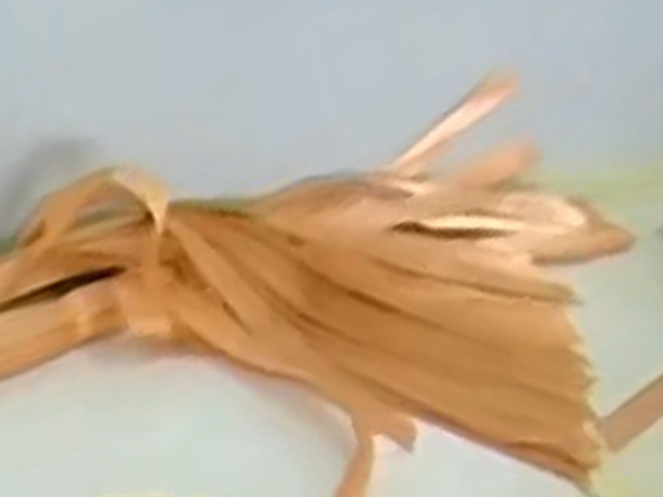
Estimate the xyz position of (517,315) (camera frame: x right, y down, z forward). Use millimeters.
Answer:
(95, 35, 846)

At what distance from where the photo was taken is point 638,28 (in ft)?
4.515

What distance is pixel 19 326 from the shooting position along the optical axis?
0.779 metres

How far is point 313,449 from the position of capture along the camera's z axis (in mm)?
741

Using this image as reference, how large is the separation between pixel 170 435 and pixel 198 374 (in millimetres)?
49

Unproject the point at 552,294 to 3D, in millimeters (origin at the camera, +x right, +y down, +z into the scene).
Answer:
(118, 25, 879)

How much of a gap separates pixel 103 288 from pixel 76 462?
11.6 centimetres

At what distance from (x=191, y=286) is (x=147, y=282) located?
0.083 ft

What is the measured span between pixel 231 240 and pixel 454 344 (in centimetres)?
12.7

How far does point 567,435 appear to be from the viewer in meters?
0.783

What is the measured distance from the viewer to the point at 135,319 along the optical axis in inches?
31.26

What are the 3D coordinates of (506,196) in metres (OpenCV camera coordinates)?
(0.105, -0.032, 0.991)

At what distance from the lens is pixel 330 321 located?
838 millimetres

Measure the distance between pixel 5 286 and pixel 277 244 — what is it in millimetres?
147

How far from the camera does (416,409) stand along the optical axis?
0.796 metres

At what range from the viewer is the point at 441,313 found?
85.1 cm

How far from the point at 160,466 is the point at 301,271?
6.79 inches

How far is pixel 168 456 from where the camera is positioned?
0.724m
